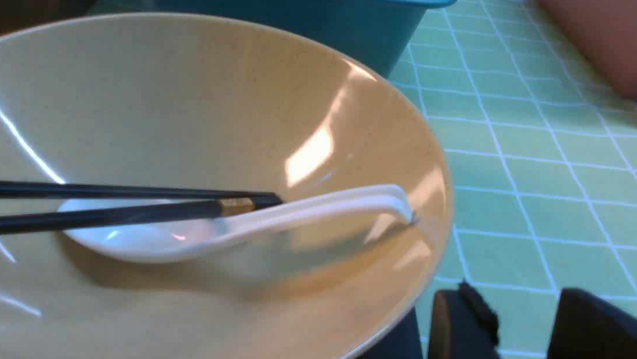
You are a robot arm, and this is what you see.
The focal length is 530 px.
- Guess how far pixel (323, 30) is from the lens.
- Roughly 33.7 cm from the viewpoint.
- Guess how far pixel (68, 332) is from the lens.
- Roughly 21.5 cm from the viewpoint.
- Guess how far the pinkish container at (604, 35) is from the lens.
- Roughly 44.6 cm from the viewpoint.
